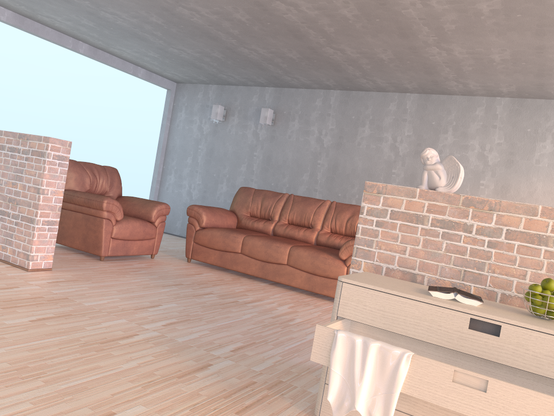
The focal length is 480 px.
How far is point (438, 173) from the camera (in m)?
2.31
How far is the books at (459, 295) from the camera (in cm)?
195.5
